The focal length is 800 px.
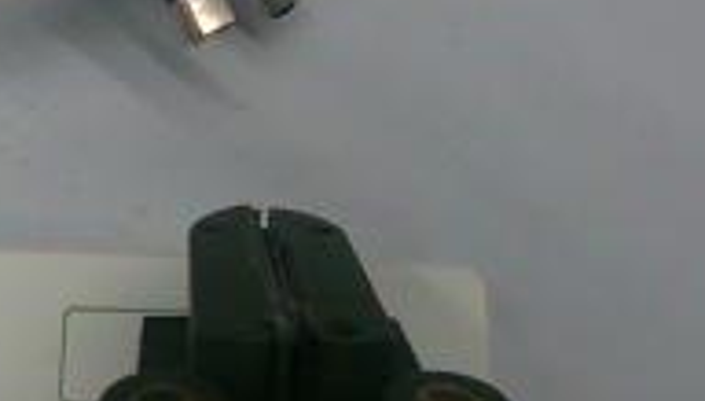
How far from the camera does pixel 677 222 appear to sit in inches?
6.44

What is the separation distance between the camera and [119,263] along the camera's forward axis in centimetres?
11.2

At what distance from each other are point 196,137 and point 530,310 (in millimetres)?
68

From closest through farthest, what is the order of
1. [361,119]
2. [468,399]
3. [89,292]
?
[468,399], [89,292], [361,119]

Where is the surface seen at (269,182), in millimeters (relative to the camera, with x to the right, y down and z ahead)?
(-15, -3, 146)

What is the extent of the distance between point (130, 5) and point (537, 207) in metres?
0.085

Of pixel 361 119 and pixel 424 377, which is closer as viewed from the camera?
pixel 424 377

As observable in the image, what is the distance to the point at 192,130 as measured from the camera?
0.145 meters

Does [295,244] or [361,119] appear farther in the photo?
[361,119]

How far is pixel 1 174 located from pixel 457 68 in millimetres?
88

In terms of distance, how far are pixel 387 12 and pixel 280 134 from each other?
3.3cm

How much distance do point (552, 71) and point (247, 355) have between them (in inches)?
4.30

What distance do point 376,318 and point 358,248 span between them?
0.222ft

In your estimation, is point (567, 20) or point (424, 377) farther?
point (567, 20)

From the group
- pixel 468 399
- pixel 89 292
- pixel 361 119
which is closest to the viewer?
pixel 468 399

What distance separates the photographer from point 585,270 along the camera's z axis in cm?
15.7

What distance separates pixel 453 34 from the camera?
162 millimetres

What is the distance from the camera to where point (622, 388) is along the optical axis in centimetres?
15.3

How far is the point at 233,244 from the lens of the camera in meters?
0.091

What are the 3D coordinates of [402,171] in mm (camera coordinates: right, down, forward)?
(8, -5, 153)

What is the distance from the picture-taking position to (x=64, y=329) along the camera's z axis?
0.107 meters

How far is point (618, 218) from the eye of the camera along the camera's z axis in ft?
0.528

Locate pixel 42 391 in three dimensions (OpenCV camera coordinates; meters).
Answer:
(-0.043, 0.027, 0.105)
